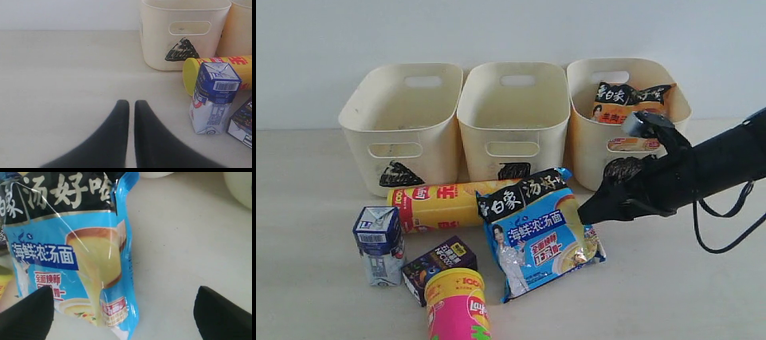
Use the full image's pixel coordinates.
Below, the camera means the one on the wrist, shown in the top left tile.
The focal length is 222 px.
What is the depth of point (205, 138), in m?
0.349
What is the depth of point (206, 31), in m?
0.479
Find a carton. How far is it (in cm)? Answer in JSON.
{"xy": [212, 97], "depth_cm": 30.9}
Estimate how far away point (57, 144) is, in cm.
33.7
